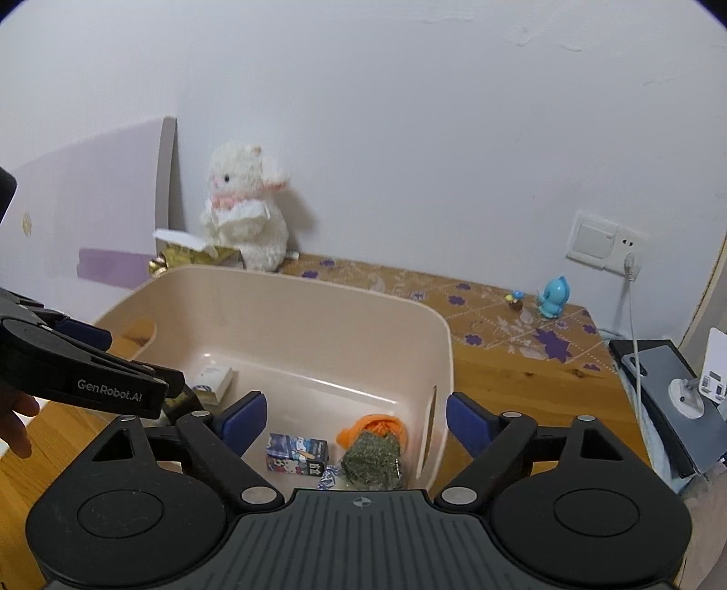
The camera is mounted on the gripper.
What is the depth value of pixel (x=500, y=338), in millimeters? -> 457 mm
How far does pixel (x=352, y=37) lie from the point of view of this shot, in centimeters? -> 40.9 cm
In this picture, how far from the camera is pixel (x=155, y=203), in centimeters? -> 56.5 cm
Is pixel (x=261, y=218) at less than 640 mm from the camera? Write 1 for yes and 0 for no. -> 1
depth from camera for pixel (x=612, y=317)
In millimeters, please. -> 555 mm
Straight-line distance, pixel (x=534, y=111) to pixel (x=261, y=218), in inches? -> 18.6 in
